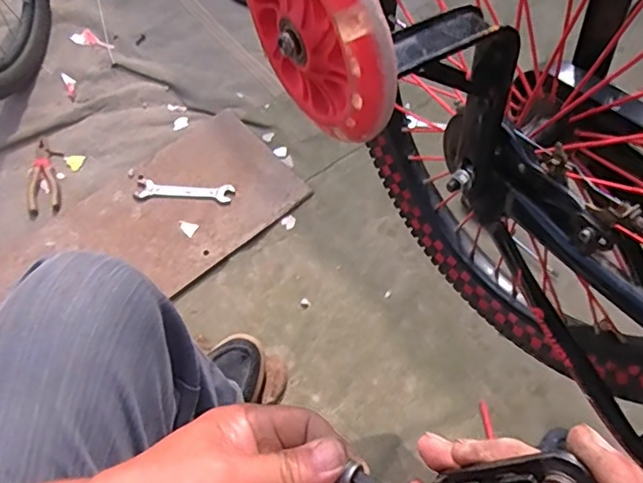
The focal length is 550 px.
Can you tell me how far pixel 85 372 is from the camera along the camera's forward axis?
1.207 ft

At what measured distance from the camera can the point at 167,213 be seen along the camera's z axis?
96.9cm

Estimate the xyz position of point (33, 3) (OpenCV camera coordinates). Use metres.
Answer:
(-0.581, -0.480, 1.119)

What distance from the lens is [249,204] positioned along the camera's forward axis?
0.981 m

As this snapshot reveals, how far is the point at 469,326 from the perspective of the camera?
2.892ft

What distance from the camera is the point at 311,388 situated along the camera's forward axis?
84.6 centimetres

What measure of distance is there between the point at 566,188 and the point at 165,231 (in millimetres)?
708

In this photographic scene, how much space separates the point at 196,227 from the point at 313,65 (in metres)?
0.739

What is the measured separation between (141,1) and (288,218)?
2.049 ft

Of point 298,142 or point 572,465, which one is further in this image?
point 298,142

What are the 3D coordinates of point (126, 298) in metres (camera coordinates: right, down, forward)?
(-0.140, 0.041, 0.399)

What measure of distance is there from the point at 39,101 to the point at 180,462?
1047 millimetres

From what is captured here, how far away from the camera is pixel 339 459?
0.867ft

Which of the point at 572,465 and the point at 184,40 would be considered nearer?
the point at 572,465

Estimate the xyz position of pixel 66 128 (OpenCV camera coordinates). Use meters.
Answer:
(-0.491, -0.217, 1.066)

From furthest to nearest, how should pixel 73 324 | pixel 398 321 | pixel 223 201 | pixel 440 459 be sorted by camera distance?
pixel 223 201 > pixel 398 321 > pixel 73 324 > pixel 440 459

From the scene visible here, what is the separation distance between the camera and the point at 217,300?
0.911m

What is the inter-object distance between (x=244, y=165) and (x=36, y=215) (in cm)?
37.2

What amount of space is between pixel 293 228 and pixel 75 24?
0.685m

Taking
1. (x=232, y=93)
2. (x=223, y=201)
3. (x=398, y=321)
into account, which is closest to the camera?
(x=398, y=321)

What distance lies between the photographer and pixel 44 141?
104.5 cm

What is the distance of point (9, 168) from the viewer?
1.024 m

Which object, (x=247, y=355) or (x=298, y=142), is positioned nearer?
(x=247, y=355)
